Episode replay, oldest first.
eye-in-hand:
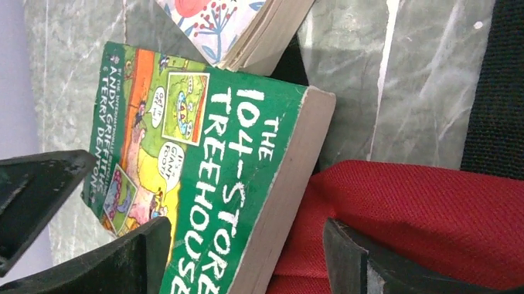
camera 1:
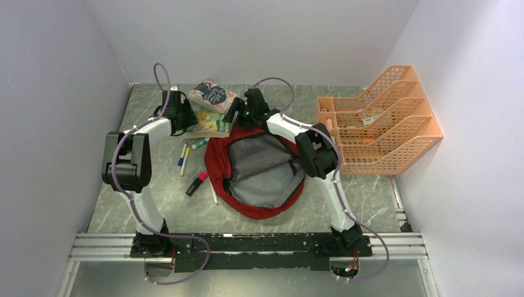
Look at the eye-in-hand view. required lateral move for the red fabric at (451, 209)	Right
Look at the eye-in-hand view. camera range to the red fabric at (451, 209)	4.0 in
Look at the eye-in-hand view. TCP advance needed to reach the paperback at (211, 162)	1.4 in
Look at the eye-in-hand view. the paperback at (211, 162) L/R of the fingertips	Left
